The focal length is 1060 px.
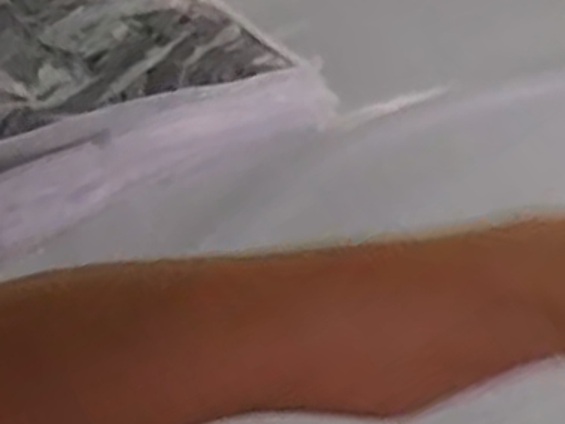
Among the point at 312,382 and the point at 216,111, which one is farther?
the point at 216,111

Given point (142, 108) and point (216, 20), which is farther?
point (216, 20)

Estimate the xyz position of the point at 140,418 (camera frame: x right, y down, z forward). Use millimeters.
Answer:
(-44, 64, 328)

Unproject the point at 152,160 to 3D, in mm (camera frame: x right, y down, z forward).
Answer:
(-102, -40, 827)

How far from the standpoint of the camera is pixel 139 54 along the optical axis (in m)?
0.887

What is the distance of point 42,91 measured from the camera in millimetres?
822

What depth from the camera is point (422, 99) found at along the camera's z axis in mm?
983

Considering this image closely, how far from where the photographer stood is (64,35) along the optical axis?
90.5 cm

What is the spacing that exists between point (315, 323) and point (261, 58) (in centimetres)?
63.9

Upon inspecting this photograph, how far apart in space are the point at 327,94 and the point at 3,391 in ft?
2.060

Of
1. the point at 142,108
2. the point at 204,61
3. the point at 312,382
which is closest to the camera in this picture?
the point at 312,382

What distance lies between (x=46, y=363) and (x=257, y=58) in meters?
0.625

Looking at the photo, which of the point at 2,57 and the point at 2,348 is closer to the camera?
the point at 2,348

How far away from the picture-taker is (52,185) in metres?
0.764

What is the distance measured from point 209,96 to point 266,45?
119mm

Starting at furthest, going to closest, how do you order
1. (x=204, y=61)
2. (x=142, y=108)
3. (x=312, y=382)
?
1. (x=204, y=61)
2. (x=142, y=108)
3. (x=312, y=382)

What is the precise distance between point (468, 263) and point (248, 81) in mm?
593

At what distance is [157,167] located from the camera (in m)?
0.834

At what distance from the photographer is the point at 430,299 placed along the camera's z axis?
28.5 cm

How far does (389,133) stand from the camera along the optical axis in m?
0.963

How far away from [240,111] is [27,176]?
0.199 meters

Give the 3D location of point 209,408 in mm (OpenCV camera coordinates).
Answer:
(-22, 60, 326)

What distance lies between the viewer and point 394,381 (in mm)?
313
